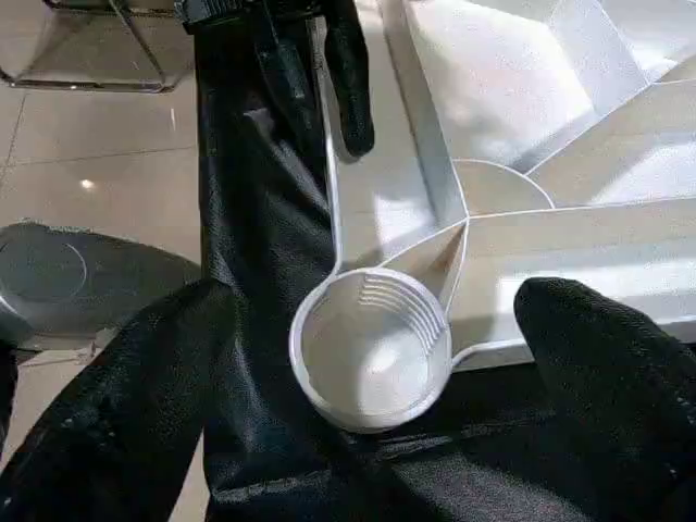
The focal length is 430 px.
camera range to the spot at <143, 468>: 6.2 centimeters
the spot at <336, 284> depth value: 15.7 centimeters
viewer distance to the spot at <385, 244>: 20.1 centimeters
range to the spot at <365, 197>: 21.2 centimeters
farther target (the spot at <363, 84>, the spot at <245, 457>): The spot at <363, 84>
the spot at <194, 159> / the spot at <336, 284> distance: 106.8 centimeters
